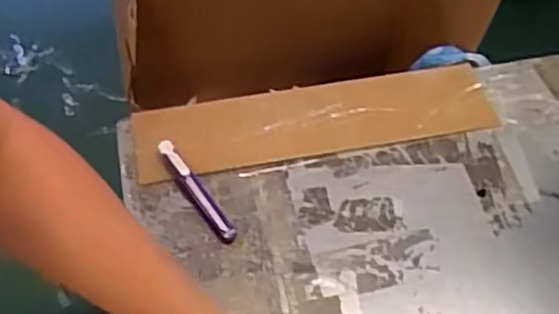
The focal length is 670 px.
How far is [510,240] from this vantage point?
0.65 metres

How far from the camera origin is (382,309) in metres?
0.59

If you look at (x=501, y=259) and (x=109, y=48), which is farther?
(x=109, y=48)

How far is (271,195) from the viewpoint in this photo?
2.154ft

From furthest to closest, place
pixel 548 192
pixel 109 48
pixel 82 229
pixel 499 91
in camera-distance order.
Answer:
pixel 109 48 → pixel 499 91 → pixel 548 192 → pixel 82 229

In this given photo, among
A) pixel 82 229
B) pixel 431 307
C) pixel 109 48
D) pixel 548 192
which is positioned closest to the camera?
pixel 82 229

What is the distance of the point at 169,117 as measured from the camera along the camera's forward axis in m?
0.70

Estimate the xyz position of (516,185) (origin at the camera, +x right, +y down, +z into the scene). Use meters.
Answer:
(0.237, 0.028, 0.679)

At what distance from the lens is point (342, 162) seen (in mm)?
684

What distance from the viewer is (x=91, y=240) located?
0.42 metres

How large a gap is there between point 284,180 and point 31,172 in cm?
30.1

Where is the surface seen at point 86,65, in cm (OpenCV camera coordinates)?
(-49.3, -23.5, 168.2)

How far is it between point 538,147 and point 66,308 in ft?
3.25

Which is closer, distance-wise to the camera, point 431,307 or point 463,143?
point 431,307

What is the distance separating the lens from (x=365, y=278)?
61.2 centimetres

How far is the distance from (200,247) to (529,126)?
37.1cm

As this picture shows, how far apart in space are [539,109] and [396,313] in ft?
0.98

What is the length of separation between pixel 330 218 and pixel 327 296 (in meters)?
0.08

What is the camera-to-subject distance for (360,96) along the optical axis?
72.3cm

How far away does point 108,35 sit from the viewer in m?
1.72

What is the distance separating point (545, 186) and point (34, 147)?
0.50 meters

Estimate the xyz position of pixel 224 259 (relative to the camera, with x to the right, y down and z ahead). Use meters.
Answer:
(-0.050, 0.095, 0.614)

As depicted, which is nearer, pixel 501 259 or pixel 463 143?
pixel 501 259
